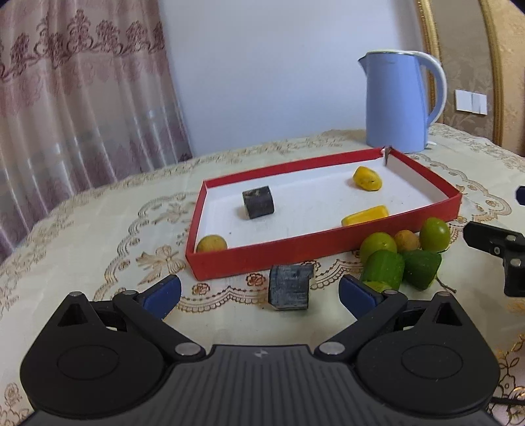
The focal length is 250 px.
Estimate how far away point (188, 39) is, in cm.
101.6
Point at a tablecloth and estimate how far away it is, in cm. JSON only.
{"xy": [98, 229], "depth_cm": 37.5}
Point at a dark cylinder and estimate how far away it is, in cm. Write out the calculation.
Pixel: (258, 202)
Edges: (244, 206), (272, 199)
Apparent size = √((272 − 244)² + (206 − 199)²) = 29 px
True size ≈ 3.5 cm
Depth = focal length × true size ÷ apparent size = 250 × 3.5 ÷ 29 = 30.2 cm
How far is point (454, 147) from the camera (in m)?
0.461
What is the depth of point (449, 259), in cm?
19.2
